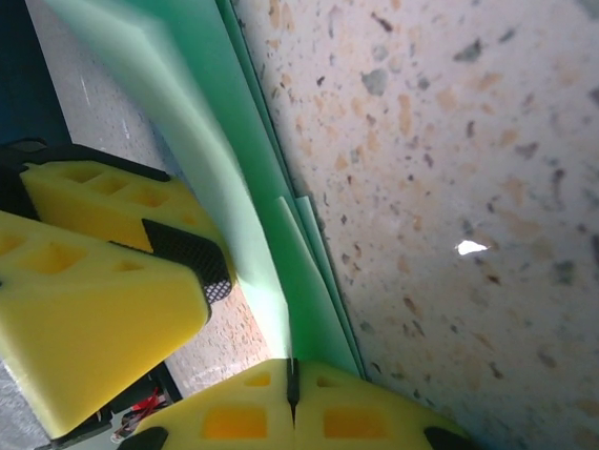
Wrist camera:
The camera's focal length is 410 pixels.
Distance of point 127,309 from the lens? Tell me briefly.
Somewhere near 8.1 cm.
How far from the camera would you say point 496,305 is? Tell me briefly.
5.0 cm, roughly.
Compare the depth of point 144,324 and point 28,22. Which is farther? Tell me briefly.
The farther one is point 28,22.
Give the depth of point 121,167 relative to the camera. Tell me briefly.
It's about 12.3 cm away.
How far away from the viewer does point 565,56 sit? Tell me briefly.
About 3.5 cm.
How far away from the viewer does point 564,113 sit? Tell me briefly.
Point 564,113 sits about 3.7 cm away.
